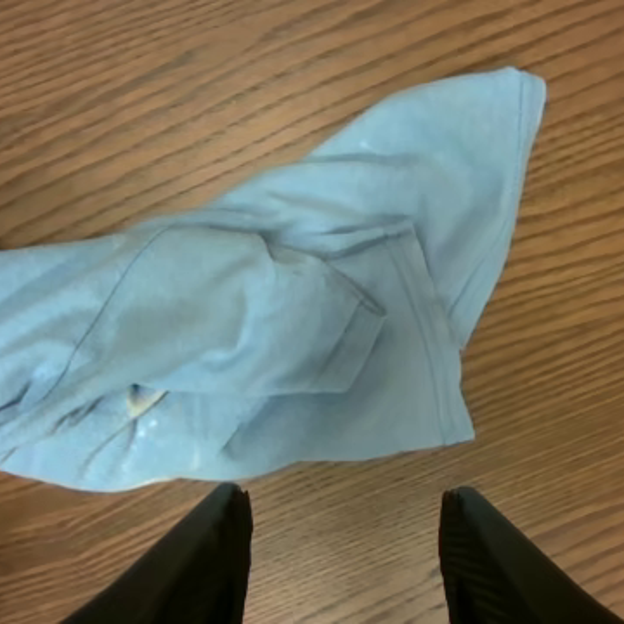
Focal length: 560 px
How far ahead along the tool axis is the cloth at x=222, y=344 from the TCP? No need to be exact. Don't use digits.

One hundred thirty-five millimetres.

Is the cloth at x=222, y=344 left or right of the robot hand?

Left.

